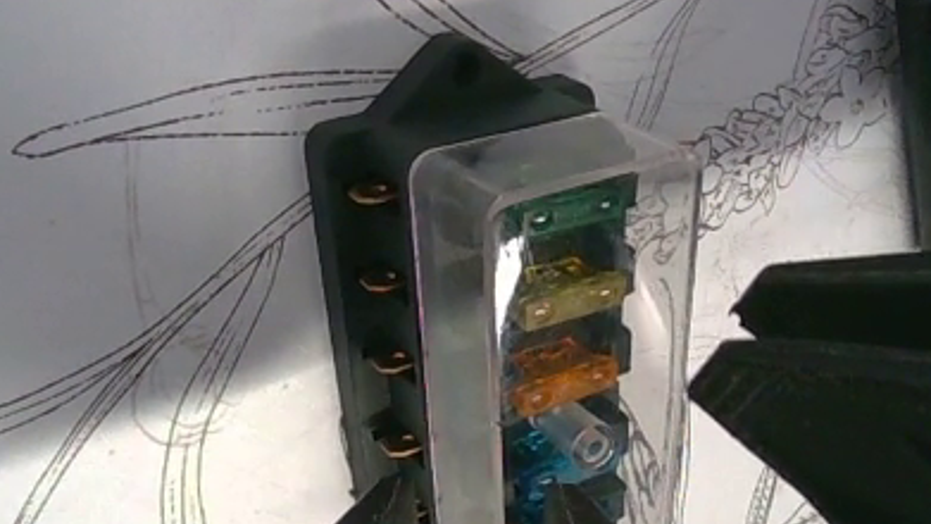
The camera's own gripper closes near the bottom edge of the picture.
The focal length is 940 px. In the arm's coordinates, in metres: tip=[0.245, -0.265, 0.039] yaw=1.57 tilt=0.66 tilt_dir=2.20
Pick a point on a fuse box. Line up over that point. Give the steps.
Fuse box: at (510, 337)
Going straight down, the gripper lands at: (408, 460)
Gap right in the image ~ 0.011 m
Gap up in the image ~ 0.027 m
Image right, in the arm's axes = (cos(yaw), sin(yaw)) = (cos(1.57), sin(1.57)) = (0.001, 1.000)
Image up, in the arm's axes = (-sin(yaw), cos(yaw)) = (-1.000, 0.001)
Move = gap right * image right + gap up * image up = 0.011 * (0.001, 1.000) + 0.027 * (-1.000, 0.001) = (-0.027, 0.011) m
New position = tip + move = (0.245, -0.265) + (-0.027, 0.011) = (0.218, -0.254) m
Length of the move = sqrt((-0.027)**2 + 0.011**2) = 0.029 m
Already lined up (within 0.02 m)? 0.029 >= 0.02, so no
